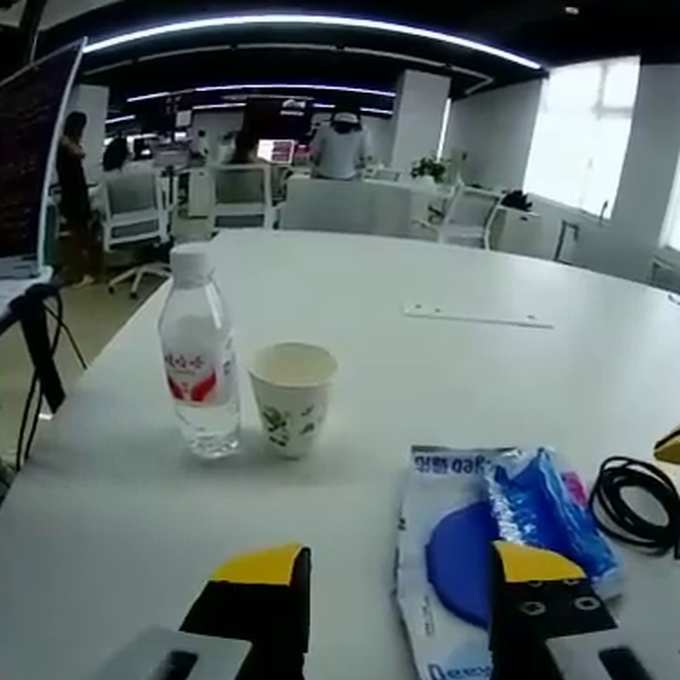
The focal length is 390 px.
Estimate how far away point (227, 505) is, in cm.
26.5
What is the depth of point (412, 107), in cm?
511.9
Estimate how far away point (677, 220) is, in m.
2.30
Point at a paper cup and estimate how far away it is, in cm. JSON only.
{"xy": [289, 394], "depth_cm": 27.8}
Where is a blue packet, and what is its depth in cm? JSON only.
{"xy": [535, 510], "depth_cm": 27.3}
